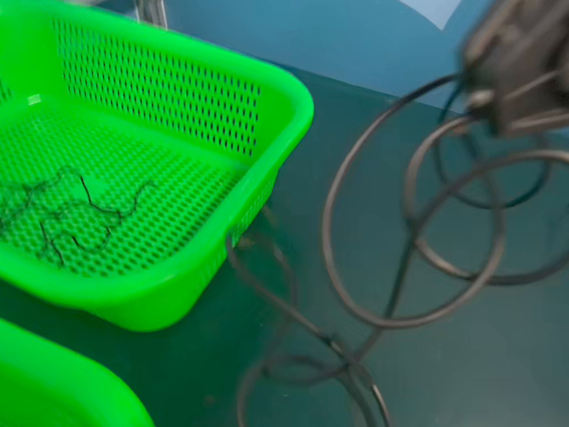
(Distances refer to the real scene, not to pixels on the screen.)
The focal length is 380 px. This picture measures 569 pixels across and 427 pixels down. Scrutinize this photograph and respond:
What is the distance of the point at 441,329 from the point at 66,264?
30.0 centimetres

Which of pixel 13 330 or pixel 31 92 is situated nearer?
pixel 13 330

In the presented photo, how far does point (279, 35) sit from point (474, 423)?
56.2cm

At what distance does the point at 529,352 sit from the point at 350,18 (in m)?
0.47

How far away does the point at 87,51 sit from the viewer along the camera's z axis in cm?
42.5

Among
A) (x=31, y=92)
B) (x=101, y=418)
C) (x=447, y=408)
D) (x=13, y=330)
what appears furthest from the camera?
(x=31, y=92)

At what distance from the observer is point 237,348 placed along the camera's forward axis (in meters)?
0.27

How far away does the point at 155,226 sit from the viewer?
0.34m

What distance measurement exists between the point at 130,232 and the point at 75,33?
0.22 metres

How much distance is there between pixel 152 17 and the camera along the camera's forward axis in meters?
0.66

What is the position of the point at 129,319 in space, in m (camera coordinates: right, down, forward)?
(-0.099, 0.066, 0.254)

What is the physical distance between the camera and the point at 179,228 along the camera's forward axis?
34.5cm

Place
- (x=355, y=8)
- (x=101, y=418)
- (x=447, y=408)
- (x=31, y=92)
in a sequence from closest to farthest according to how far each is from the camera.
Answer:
(x=101, y=418)
(x=447, y=408)
(x=31, y=92)
(x=355, y=8)

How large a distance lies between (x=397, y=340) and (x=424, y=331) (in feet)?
0.08

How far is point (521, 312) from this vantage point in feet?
0.99

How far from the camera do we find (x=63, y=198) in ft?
1.19

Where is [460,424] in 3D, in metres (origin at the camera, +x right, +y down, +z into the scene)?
(0.121, 0.135, 0.240)

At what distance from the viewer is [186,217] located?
35.3 cm

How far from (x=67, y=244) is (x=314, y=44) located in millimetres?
445

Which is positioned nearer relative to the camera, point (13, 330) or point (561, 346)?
point (13, 330)

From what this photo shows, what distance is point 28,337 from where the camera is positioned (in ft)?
0.56

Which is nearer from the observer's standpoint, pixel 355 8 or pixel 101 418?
pixel 101 418

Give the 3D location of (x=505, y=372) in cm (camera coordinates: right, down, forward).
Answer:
(16.8, 11.3, 26.5)
